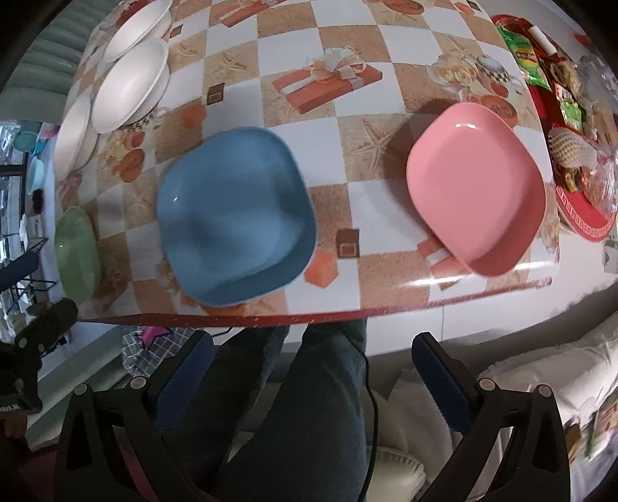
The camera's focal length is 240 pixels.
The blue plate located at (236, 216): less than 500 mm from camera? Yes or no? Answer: yes
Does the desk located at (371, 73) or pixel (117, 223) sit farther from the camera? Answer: Pixel (117, 223), it's more distant.
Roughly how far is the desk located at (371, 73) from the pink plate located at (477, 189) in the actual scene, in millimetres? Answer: Best guess: 147 mm.
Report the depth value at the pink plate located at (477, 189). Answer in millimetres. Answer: Its depth is about 172 mm.
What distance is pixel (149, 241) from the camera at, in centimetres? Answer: It's roughly 22.8 cm from the lens.
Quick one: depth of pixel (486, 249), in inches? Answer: Roughly 7.0 in from the viewpoint.
